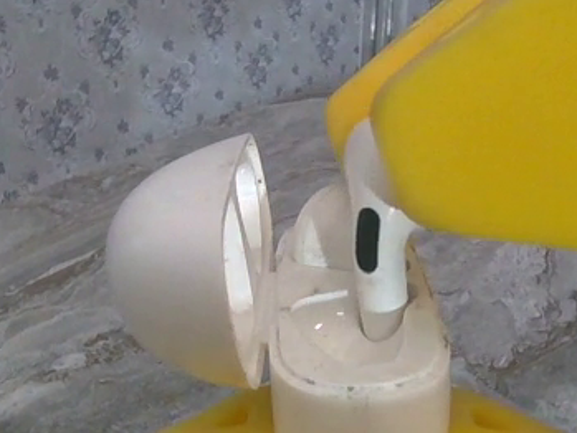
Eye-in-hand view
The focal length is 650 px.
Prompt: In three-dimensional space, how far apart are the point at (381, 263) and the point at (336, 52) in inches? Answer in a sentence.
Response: The Euclidean distance from the point at (381, 263) to the point at (336, 52) measures 29.8 in.

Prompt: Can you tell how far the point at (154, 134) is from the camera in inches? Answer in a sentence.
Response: The range from the camera to the point at (154, 134) is 25.2 in.

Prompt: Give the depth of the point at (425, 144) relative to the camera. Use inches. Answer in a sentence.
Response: The point at (425, 144) has a depth from the camera of 2.4 in.

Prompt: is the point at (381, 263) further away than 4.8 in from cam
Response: no

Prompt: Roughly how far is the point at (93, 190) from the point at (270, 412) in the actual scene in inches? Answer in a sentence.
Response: The point at (93, 190) and the point at (270, 412) are 19.2 in apart.

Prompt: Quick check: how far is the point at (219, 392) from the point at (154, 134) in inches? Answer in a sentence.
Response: In the real scene, the point at (219, 392) and the point at (154, 134) are separated by 13.7 in, point to point.

